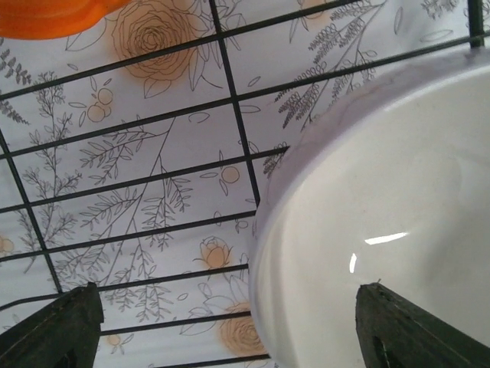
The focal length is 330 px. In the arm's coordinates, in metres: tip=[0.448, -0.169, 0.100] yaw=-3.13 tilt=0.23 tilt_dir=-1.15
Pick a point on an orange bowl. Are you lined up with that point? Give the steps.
Orange bowl: at (27, 19)
Going straight down, the gripper lands at: (242, 210)
Offset right in the picture ≈ -0.059 m
Offset up in the picture ≈ 0.081 m
Picture right, in the arm's axes = (cos(yaw), sin(yaw)) = (cos(-3.13), sin(-3.13)) = (-1.000, -0.012)
Picture up, in the arm's axes = (-sin(yaw), cos(yaw)) = (0.012, -1.000)
Move = offset right * picture right + offset up * picture up = -0.059 * (-1.000, -0.012) + 0.081 * (0.012, -1.000) = (0.060, -0.080) m
New position = tip + move = (0.448, -0.169) + (0.060, -0.080) = (0.508, -0.249) m
Length of the move = sqrt(0.060^2 + (-0.080)^2) = 0.100 m
Lined up (within 0.02 m)? 0.100 >= 0.02, so no
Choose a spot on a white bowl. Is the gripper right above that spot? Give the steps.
White bowl: at (403, 203)
Going straight down, the gripper lands at: (242, 210)
Offset right in the picture ≈ 0.082 m
Offset up in the picture ≈ 0.005 m
Picture right, in the arm's axes = (cos(yaw), sin(yaw)) = (cos(-3.13), sin(-3.13)) = (-1.000, -0.012)
Picture up, in the arm's axes = (-sin(yaw), cos(yaw)) = (0.012, -1.000)
Move = offset right * picture right + offset up * picture up = 0.082 * (-1.000, -0.012) + 0.005 * (0.012, -1.000) = (-0.082, -0.006) m
New position = tip + move = (0.448, -0.169) + (-0.082, -0.006) = (0.366, -0.175) m
Length of the move = sqrt((-0.082)^2 + (-0.006)^2) = 0.082 m
Lined up (within 0.02 m)? 0.082 >= 0.02, so no
